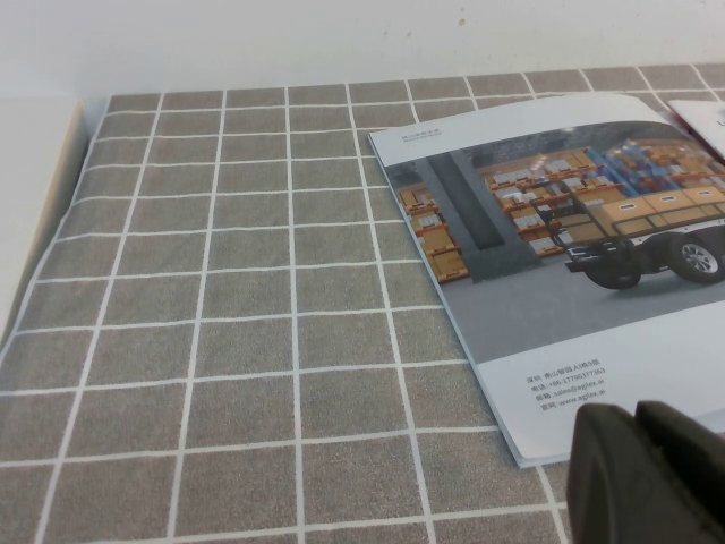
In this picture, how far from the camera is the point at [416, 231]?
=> About 41.0 centimetres from the camera.
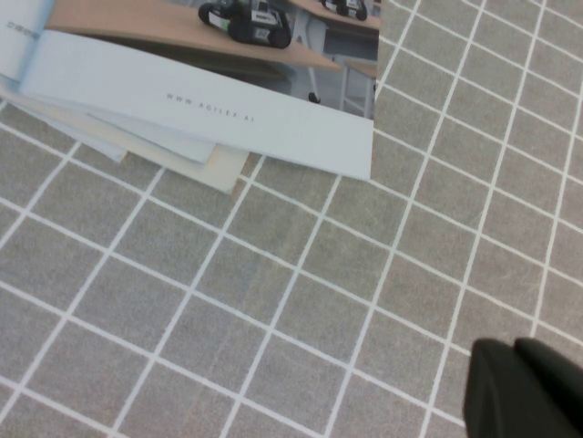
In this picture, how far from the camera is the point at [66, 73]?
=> About 32.4 centimetres from the camera.
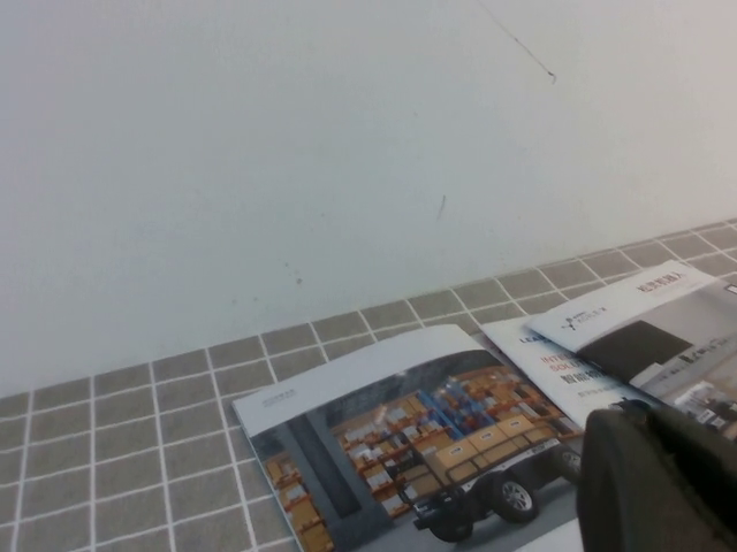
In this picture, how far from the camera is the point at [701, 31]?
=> About 65.7 centimetres from the camera.
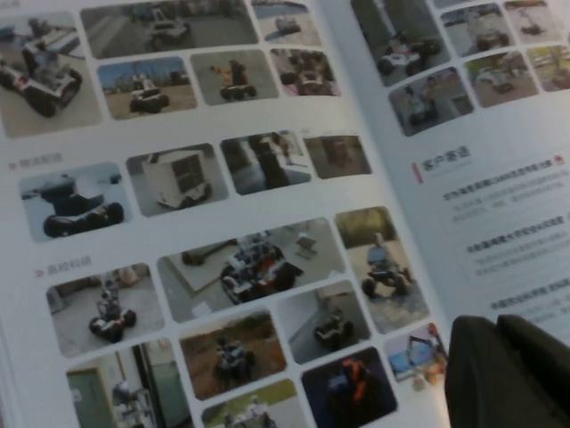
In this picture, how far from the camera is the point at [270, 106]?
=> About 27.3 centimetres from the camera.
